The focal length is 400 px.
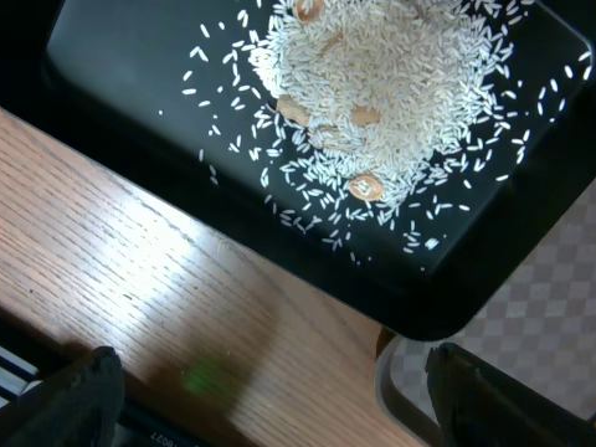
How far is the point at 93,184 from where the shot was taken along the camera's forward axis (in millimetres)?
223

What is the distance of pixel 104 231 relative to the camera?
232 millimetres

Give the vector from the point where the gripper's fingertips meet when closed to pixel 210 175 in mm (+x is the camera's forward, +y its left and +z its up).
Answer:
(129, 42, 61)

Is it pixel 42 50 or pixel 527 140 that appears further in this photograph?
pixel 527 140

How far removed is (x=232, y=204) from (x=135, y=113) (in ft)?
0.233

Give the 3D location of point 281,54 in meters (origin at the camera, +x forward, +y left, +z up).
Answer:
(0.205, 0.009, 0.087)

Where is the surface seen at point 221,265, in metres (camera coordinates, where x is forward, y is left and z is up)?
(0.245, 0.047, -0.025)

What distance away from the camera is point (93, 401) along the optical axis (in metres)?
0.077

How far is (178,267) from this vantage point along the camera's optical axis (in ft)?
0.797

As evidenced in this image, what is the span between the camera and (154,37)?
0.199 m

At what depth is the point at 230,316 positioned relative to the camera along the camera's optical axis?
25.6 centimetres

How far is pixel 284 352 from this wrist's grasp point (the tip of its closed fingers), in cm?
18.0

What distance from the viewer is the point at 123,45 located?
7.85 inches

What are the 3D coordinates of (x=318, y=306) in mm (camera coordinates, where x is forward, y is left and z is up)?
(258, -13, -53)

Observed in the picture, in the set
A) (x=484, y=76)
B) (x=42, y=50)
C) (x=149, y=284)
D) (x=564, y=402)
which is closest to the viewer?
(x=42, y=50)

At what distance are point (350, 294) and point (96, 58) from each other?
182 mm

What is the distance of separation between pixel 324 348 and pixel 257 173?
0.412ft

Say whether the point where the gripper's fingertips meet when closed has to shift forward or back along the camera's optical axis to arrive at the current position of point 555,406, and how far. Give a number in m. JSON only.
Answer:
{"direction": "back", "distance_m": 0.028}

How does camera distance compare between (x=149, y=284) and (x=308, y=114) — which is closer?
(x=308, y=114)

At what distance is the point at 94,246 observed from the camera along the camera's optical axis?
23.5cm

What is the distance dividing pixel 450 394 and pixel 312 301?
0.563ft

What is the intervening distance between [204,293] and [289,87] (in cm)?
13.3

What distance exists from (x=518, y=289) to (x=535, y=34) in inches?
5.81

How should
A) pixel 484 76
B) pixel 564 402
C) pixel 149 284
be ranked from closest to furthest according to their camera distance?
pixel 484 76, pixel 149 284, pixel 564 402

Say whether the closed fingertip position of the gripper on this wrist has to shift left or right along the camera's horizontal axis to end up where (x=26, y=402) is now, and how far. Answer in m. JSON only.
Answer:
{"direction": "left", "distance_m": 0.037}

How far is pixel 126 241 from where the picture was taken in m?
0.235
